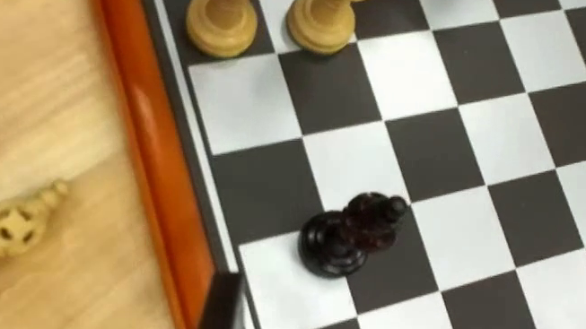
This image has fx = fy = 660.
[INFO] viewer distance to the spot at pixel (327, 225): 25.9cm
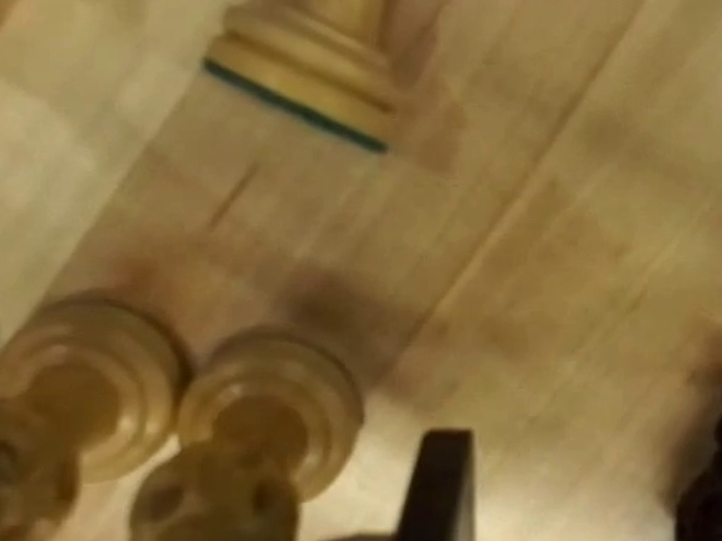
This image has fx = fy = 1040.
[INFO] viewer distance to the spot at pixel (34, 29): 17.0cm
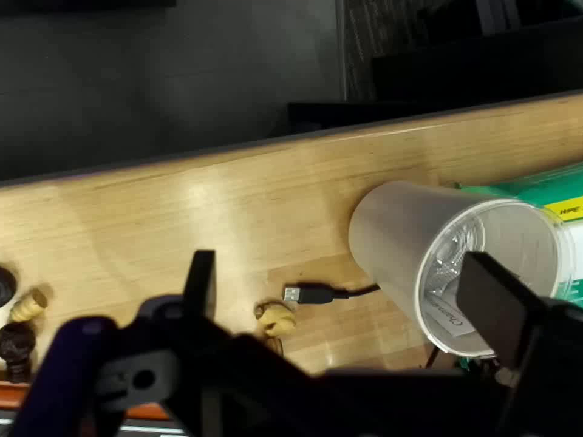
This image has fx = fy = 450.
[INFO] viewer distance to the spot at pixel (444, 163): 38.3cm
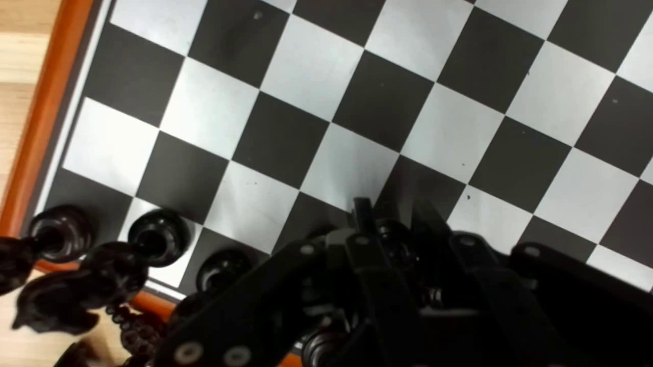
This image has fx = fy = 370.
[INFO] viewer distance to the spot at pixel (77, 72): 18.8cm
